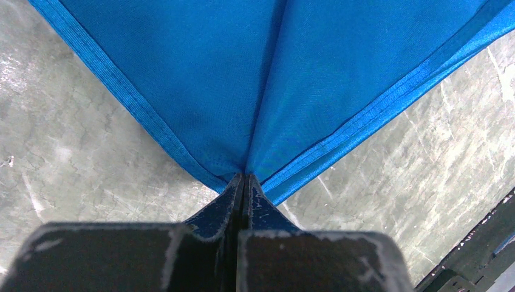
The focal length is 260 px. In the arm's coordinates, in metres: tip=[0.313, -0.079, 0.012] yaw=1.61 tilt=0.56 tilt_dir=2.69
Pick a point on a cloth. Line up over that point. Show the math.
Cloth: at (260, 83)
Going straight down, the gripper lands at: (244, 174)
Offset right in the image ≈ 0.008 m
Offset up in the image ≈ 0.052 m
Image right, in the arm's axes = (cos(yaw), sin(yaw)) = (cos(1.61), sin(1.61)) = (-0.039, 0.999)
Image up, in the arm's axes = (-sin(yaw), cos(yaw)) = (-0.999, -0.039)
Move = offset right * image right + offset up * image up = 0.008 * (-0.039, 0.999) + 0.052 * (-0.999, -0.039) = (-0.052, 0.006) m
Target = tip + move = (0.313, -0.079) + (-0.052, 0.006) = (0.261, -0.073) m
Length of the move = sqrt((-0.052)^2 + 0.006^2) = 0.052 m
Already lined up (within 0.02 m)? 0.052 >= 0.02, so no
